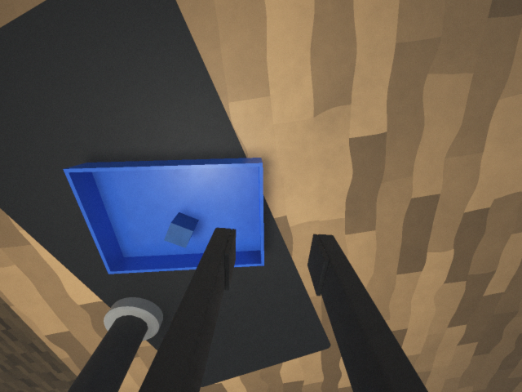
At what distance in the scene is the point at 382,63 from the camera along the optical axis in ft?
0.689

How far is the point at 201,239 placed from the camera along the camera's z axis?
0.281m

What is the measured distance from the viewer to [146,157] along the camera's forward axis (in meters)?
0.234

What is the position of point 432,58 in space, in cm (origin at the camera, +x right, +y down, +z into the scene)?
(19.4, -15.5, 21.1)

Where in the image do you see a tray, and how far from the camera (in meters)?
(157, 197), 0.252 meters

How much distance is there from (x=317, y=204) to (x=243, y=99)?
17.1 centimetres

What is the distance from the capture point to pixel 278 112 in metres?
0.223

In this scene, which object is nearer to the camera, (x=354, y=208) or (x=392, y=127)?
(x=392, y=127)

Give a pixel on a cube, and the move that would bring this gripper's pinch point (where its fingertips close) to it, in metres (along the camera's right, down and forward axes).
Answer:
(181, 230), offset (-0.110, 0.012, 0.124)

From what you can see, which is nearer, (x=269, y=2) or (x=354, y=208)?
(x=269, y=2)

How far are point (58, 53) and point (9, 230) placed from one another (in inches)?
9.97

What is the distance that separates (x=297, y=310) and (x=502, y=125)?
41.4 centimetres

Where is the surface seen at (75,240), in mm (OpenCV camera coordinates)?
(-272, 65, 273)

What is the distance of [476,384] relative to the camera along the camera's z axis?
0.511 metres

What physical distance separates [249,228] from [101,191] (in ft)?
0.669

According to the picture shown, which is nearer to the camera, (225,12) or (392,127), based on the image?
(225,12)

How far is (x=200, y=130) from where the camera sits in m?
0.226

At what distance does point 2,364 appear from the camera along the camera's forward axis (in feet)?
4.231

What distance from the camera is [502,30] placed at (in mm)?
204
